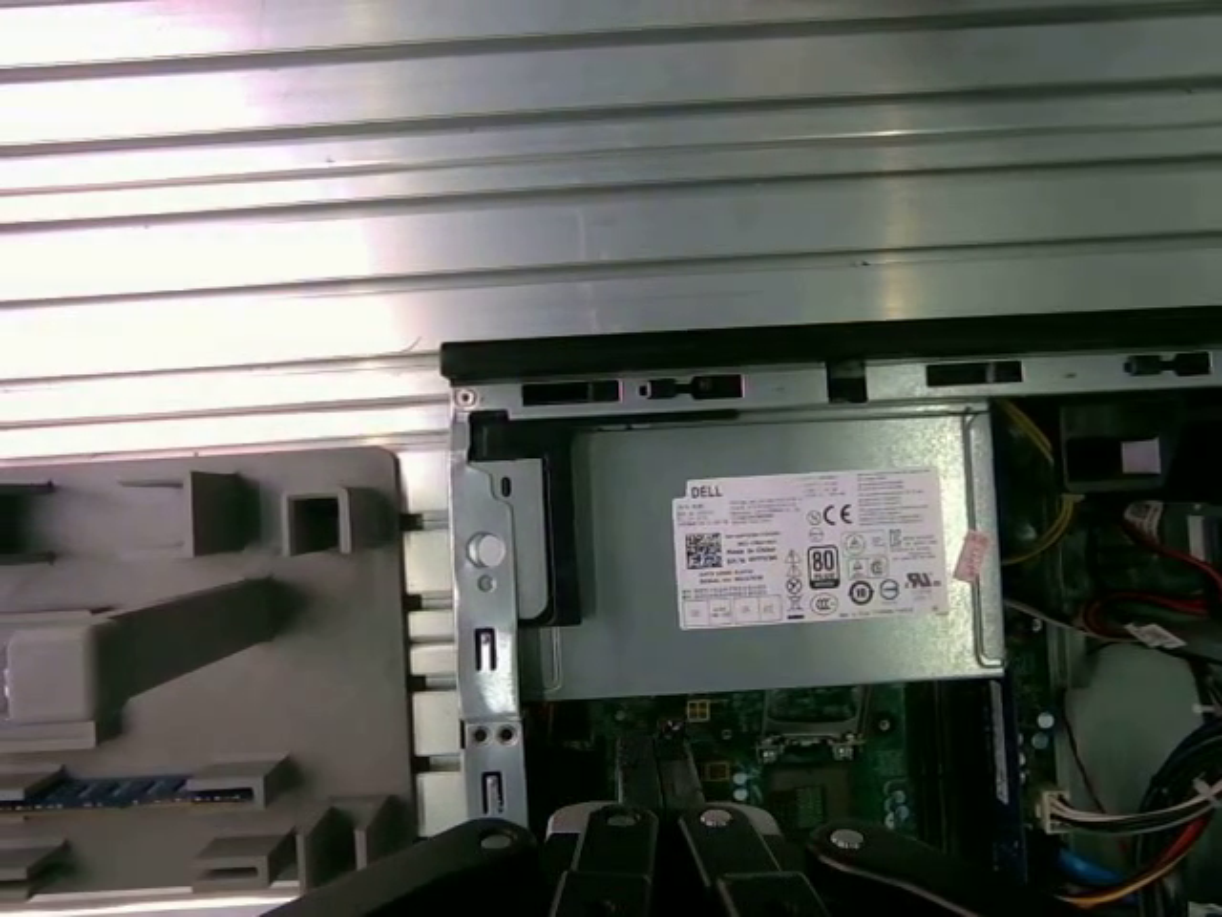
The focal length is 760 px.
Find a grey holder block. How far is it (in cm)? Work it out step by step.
Position in the image: (218, 526)
Opposite edges: (185, 477), (191, 557)
Span in pixels = √((191 - 185)² + (557 - 477)²) = 80 px
Actual span ≈ 3.5 cm
Distance from the camera = focal length · actual span / span in pixels = 760 · 3.5 / 80 = 33.2 cm
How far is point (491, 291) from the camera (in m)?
0.381
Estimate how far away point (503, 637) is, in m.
0.203
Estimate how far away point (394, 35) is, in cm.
38.5
